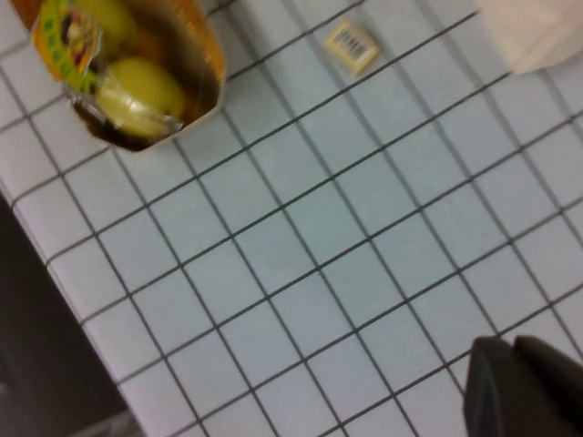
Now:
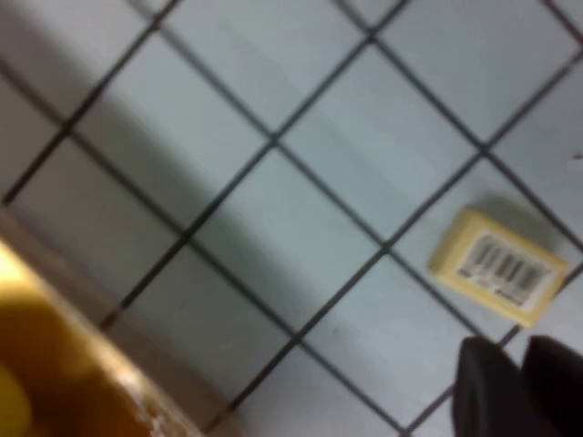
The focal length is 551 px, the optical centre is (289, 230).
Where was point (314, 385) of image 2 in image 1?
[253, 107]
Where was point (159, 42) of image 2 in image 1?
out of view
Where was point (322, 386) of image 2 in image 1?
[257, 109]
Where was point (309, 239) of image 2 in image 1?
[273, 37]
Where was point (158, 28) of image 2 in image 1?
out of view
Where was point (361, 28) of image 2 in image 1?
out of view
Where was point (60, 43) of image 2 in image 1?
out of view
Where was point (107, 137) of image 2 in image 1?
out of view
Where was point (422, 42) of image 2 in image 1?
out of view
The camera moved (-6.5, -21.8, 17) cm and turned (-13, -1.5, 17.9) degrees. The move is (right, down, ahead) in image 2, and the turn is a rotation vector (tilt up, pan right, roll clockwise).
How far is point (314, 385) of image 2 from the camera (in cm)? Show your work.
Match in image 1: (253, 107)
Lens distortion: small
Without the rotation = (253, 107) rotated by (13, 1.5, -17.9) degrees = (206, -14)
Shift in y = -14 − 385 = -399 px
Pixels from centre = -14 − 230 = -244 px
Depth = (focal length × move down − pixels from centre × move ahead) ÷ shift = (551 × (-21.8) − (-244) × 17) ÷ (-399) = (-12011.8 − (-4148)) ÷ (-399) = -7863.8 ÷ (-399) = 19.7 cm
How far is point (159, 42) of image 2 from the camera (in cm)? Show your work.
Match in image 1: out of view, so can't triangulate
Depth ≈ 18.0 cm
